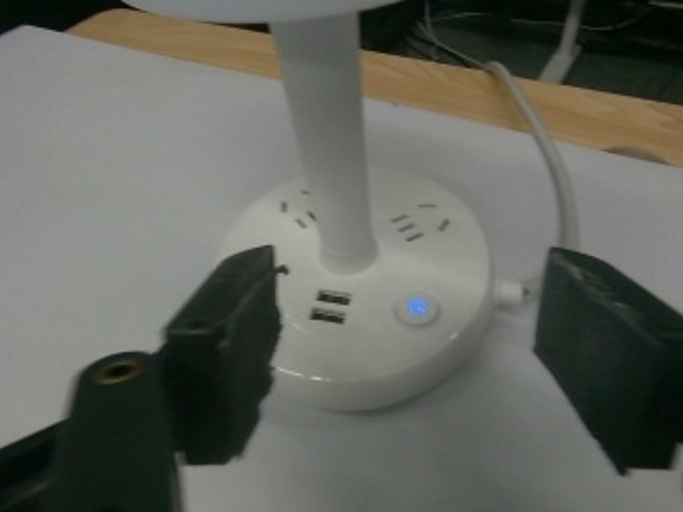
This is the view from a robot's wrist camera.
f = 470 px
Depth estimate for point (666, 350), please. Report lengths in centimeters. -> Close to 6.4 centimetres.
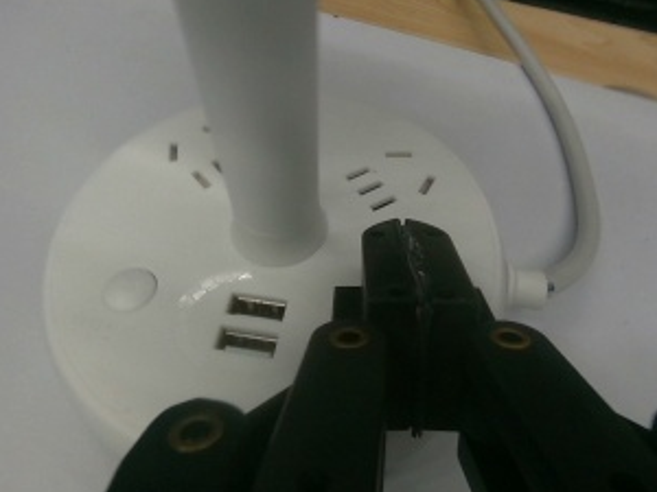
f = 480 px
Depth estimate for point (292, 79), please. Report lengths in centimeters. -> Close to 8.0 centimetres.
